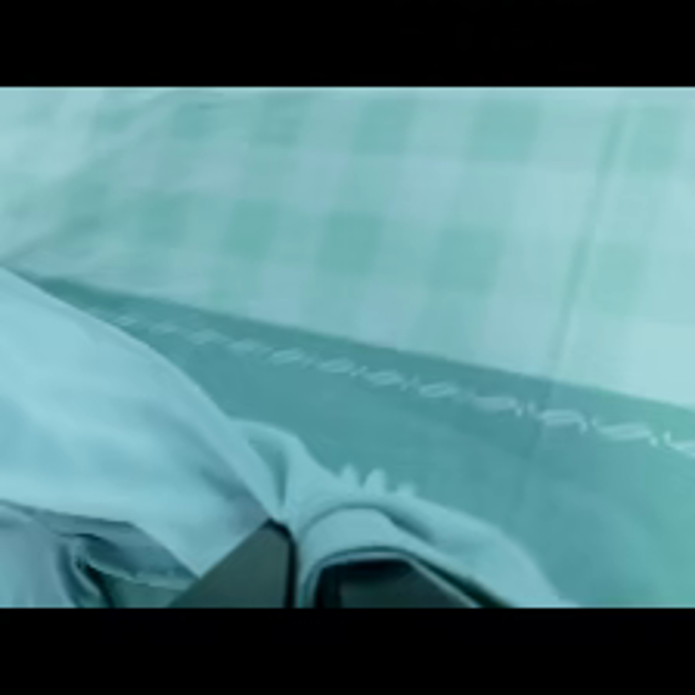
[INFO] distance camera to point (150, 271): 21.0 in
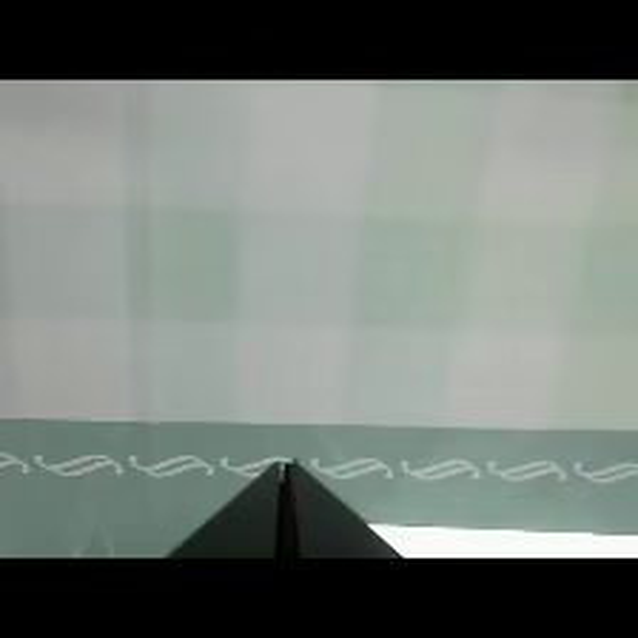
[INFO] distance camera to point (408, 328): 10.5 in
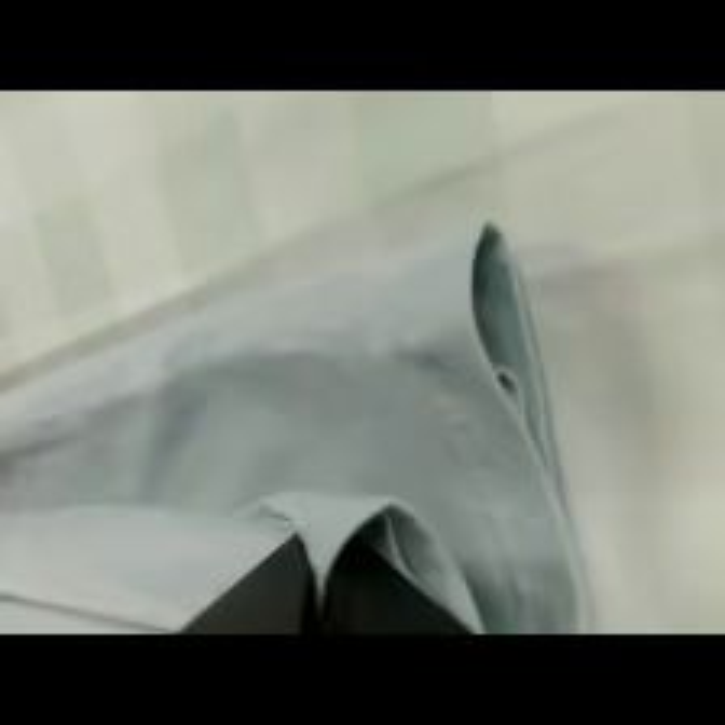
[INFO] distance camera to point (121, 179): 10.9 in
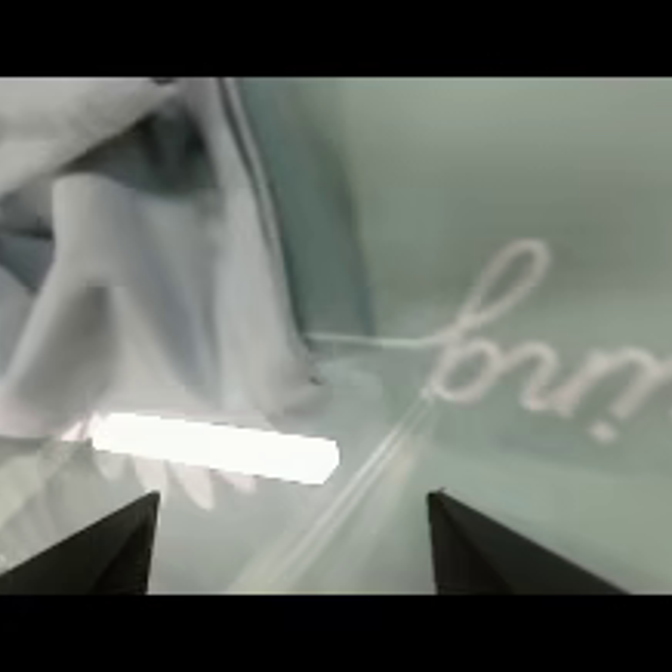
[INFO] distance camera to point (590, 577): 5.6 in
